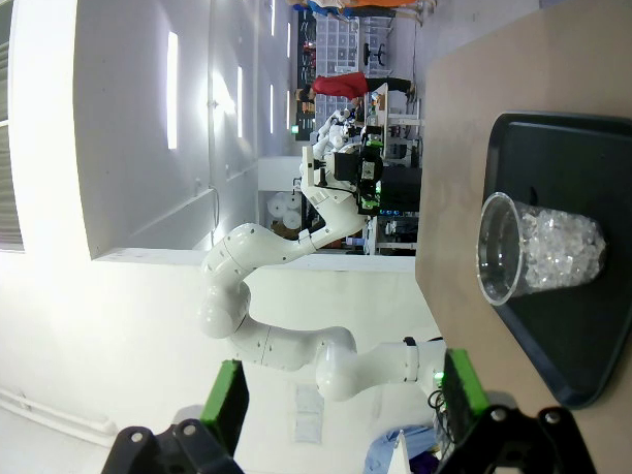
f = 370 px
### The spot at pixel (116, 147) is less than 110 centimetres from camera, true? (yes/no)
no

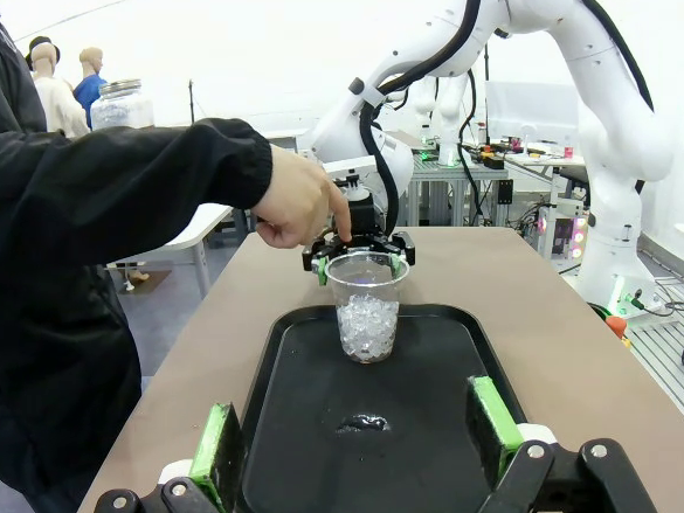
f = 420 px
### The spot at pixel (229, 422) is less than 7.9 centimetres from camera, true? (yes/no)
no

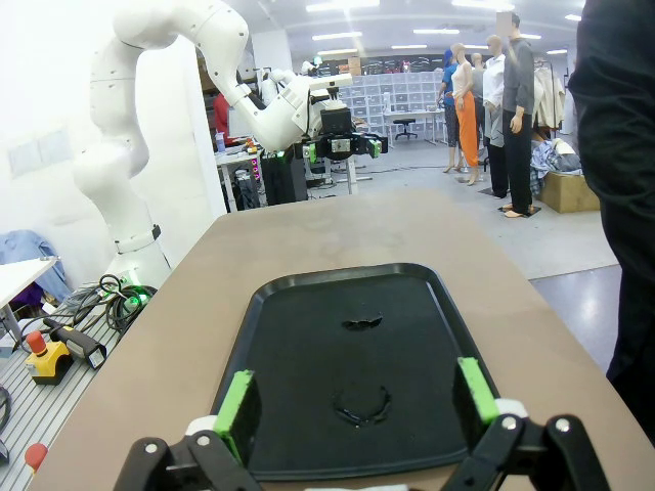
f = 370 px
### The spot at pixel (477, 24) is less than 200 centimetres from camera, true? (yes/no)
no

